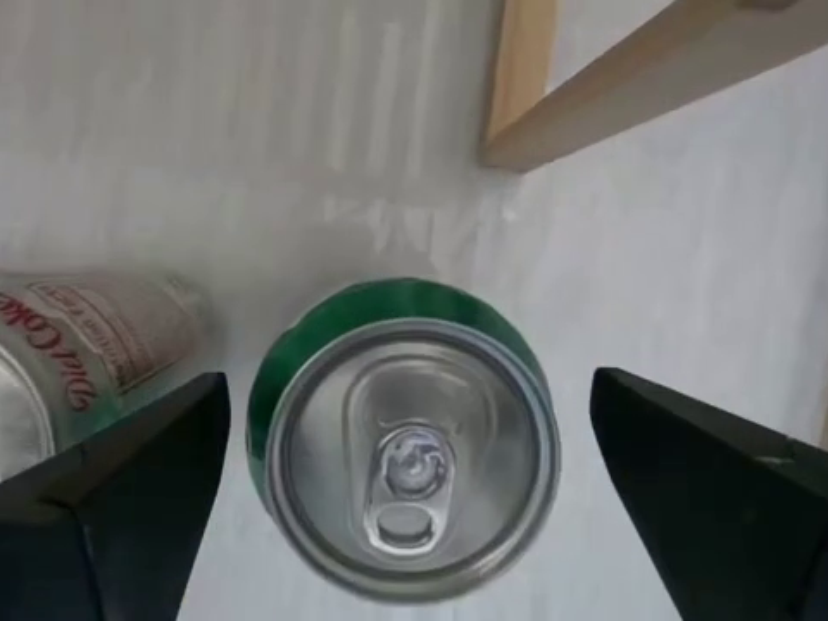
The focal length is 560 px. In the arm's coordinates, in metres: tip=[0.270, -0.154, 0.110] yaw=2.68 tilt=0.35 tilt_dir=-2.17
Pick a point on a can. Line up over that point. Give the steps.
Can: pixel (402, 430)
Going straight down, the gripper lands at: (405, 402)
Gap right in the image ≈ -0.002 m
Gap up in the image ≈ -0.002 m
Image right, in the arm's axes = (cos(yaw), sin(yaw)) = (cos(2.68), sin(2.68)) = (-0.895, 0.445)
Image up, in the arm's axes = (-sin(yaw), cos(yaw)) = (-0.445, -0.895)
Move = gap right · image right + gap up · image up = -0.002 · (-0.895, 0.445) + (-0.002) · (-0.445, -0.895) = (0.003, 0.001) m
New position = tip + move = (0.270, -0.154) + (0.003, 0.001) = (0.273, -0.153) m
Distance to move = √(0.003² + 0.001²) = 0.003 m
Lined up already (within 0.02 m)? 0.003 < 0.02, so yes
